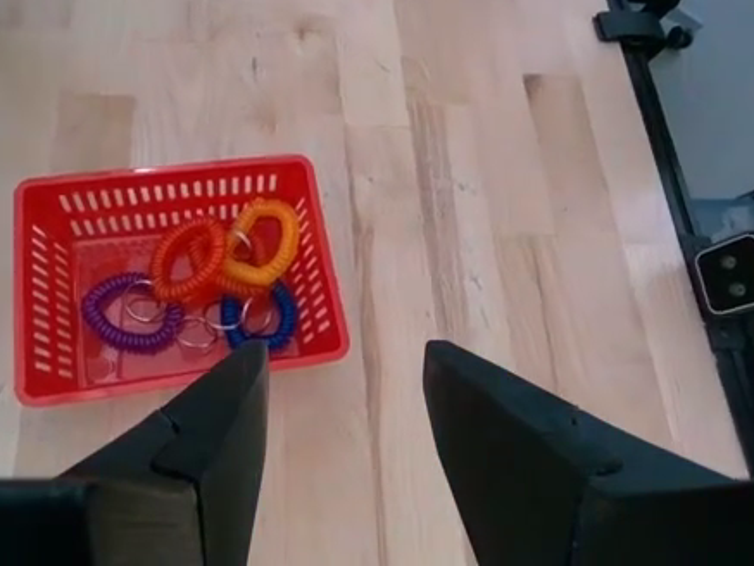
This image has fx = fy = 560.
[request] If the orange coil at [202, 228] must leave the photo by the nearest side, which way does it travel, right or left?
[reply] left
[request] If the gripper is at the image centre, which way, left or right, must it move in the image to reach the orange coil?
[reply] left
